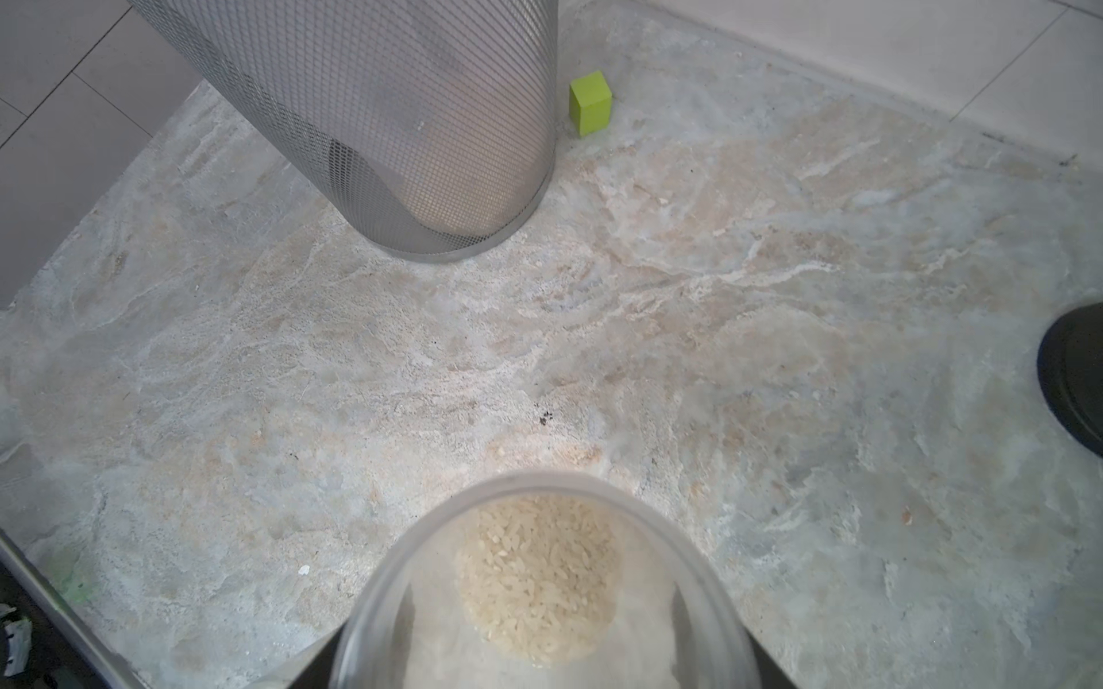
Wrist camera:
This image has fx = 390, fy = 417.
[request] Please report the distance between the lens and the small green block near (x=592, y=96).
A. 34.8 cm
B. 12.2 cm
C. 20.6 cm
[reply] A
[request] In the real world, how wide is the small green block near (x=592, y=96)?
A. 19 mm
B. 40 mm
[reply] B
